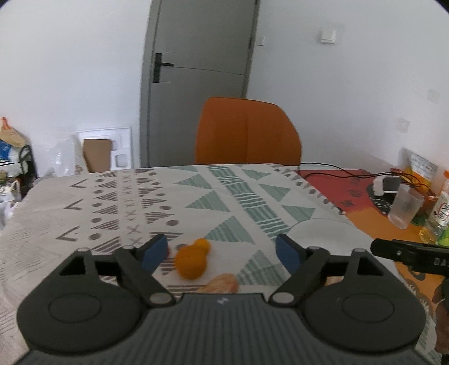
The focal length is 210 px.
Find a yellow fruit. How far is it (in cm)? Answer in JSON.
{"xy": [201, 243], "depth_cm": 27.8}
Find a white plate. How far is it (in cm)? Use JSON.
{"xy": [339, 237], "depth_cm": 31.5}
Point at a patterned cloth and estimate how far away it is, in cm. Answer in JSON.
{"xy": [239, 207], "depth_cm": 39.4}
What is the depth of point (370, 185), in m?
0.615
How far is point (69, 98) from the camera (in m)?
1.165
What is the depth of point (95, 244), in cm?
25.6
